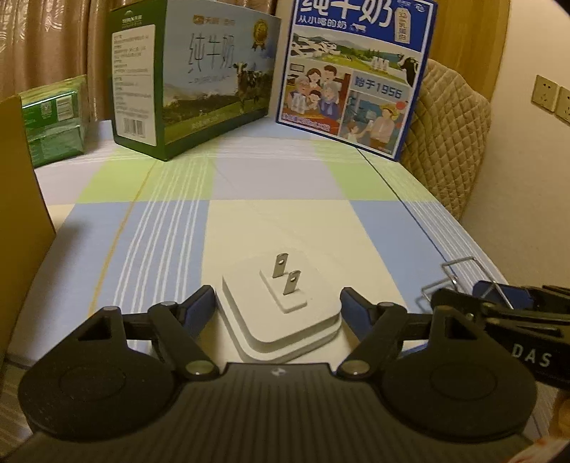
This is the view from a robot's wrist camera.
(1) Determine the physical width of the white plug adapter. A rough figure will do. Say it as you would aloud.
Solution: Six centimetres.
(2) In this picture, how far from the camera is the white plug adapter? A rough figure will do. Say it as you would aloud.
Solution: Twelve centimetres.
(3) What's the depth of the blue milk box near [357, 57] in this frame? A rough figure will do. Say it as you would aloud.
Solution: Thirty-four centimetres.
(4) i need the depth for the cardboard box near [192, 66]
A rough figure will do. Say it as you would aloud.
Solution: Twenty-six centimetres.
